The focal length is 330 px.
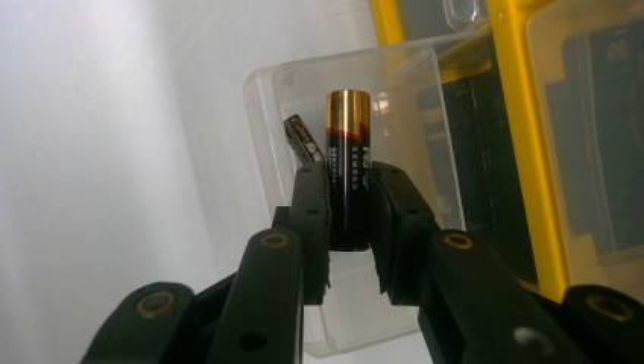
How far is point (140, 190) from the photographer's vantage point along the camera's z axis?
0.214 m

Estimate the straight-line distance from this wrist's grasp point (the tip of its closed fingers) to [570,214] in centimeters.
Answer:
8.8

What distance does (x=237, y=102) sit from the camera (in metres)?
0.222

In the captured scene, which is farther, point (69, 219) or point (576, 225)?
point (69, 219)

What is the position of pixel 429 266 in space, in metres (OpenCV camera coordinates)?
(0.023, 0.018, 0.071)

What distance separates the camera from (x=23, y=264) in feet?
0.667

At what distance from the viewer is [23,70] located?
7.76 inches

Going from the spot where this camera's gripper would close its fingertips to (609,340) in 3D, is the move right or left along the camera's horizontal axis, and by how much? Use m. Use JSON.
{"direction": "right", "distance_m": 0.035}

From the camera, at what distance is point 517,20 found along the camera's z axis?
12.1 cm

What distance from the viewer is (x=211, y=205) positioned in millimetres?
223

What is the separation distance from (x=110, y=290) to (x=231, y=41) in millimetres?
182

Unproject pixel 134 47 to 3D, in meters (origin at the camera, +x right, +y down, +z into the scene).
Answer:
(-0.119, -0.085, 0.208)

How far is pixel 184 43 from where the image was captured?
213 mm

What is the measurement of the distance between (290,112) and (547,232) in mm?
163

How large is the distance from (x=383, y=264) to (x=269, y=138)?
67 millimetres

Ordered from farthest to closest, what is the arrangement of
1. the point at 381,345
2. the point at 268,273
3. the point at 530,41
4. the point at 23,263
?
the point at 381,345
the point at 23,263
the point at 530,41
the point at 268,273

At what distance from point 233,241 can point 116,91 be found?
0.399ft

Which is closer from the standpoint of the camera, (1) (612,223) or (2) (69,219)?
(1) (612,223)

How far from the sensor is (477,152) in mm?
218

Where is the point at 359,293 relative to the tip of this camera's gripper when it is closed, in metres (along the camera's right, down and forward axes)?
(0.019, 0.076, 0.131)

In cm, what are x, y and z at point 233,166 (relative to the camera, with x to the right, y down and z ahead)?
(-6.0, -1.1, 22.4)

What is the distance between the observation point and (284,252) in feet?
0.222

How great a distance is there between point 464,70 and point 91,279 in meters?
0.277

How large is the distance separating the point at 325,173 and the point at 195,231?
6.02 inches

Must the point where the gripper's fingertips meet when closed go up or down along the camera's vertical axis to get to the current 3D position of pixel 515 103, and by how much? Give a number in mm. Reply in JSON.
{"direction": "up", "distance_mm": 37}

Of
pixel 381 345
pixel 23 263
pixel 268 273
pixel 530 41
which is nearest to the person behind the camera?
pixel 268 273
